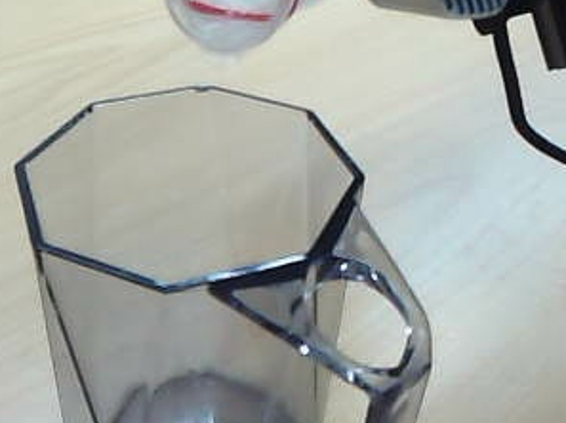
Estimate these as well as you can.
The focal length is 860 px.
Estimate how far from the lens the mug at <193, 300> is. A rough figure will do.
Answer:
~17 cm
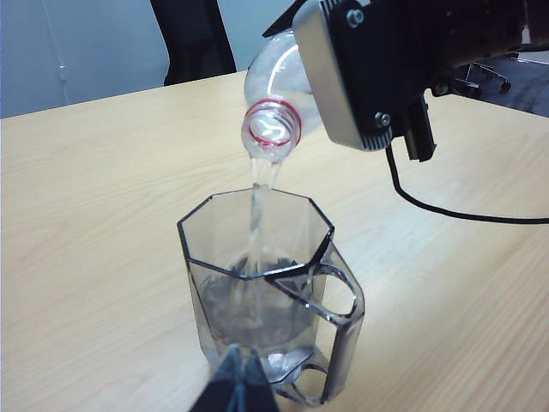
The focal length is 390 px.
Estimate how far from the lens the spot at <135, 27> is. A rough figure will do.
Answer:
~176 cm
